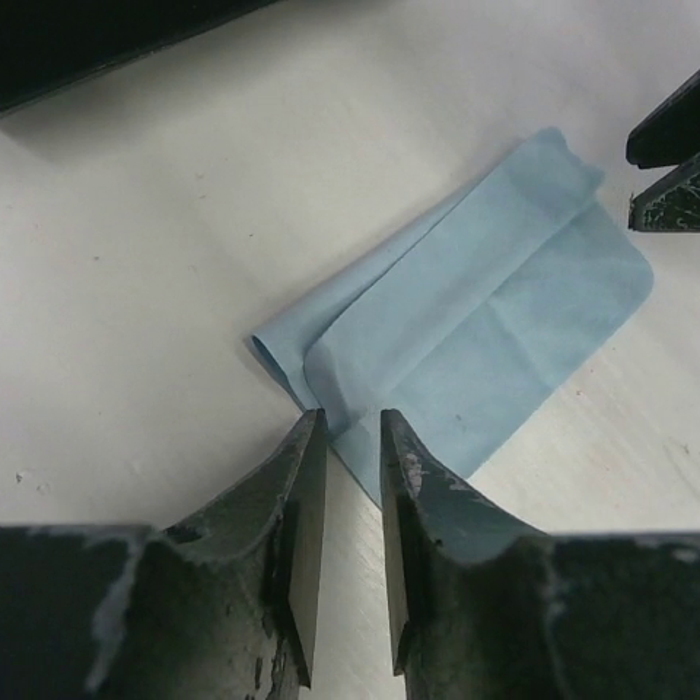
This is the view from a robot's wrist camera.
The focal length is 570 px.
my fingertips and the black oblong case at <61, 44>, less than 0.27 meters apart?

Yes

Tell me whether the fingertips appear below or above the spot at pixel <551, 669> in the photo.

Above

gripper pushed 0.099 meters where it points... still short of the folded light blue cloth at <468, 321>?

No

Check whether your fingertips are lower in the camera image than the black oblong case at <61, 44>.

Yes

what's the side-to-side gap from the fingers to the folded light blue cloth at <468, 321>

0.037 meters to the right

